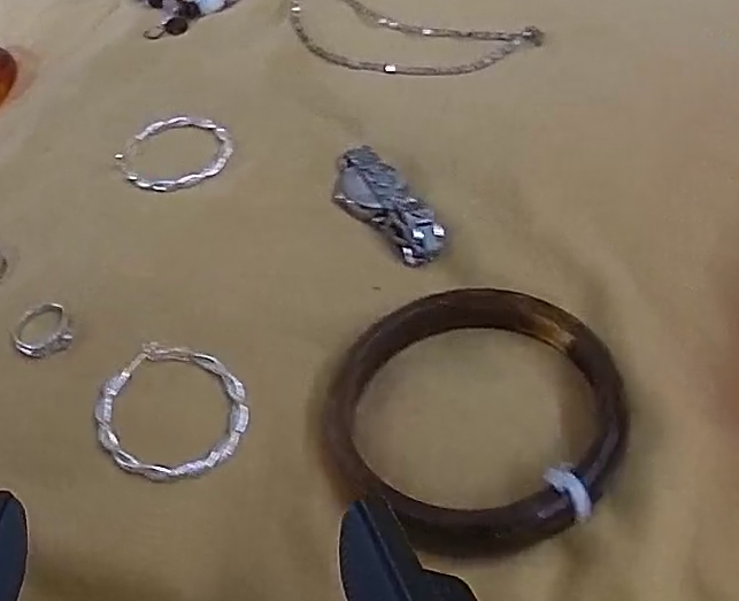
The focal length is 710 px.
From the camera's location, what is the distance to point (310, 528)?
15.4cm

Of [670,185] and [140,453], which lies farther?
[670,185]

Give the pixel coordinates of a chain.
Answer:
(395, 59)

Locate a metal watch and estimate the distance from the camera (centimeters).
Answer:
(395, 212), 21.6 centimeters

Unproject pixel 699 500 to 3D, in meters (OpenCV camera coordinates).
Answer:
(0.081, 0.045, 0.151)

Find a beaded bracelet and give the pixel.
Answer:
(200,5)

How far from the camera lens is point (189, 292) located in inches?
7.88

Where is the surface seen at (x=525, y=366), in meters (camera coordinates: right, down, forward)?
(0.040, 0.016, 0.179)

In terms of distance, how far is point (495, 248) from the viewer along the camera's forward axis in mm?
204

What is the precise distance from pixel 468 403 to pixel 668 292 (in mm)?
69

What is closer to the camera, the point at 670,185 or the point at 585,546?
the point at 585,546

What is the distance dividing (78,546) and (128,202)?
0.121 m

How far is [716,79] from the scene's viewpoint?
0.249 m

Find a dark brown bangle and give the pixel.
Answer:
(339,432)

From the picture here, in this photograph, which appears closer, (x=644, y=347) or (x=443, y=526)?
(x=443, y=526)

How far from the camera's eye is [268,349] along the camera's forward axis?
18.6 centimetres

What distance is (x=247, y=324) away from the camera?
0.192 metres

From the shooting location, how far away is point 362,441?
0.550ft

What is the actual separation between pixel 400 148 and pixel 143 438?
12.7 centimetres

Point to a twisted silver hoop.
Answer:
[108, 418]

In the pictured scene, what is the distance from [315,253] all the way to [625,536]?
0.117 metres

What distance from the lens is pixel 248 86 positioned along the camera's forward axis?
0.868ft
